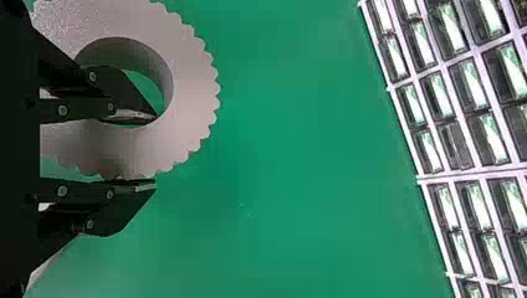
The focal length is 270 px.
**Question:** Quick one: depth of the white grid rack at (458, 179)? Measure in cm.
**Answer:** The white grid rack at (458, 179) lies at roughly 40.5 cm from the camera.

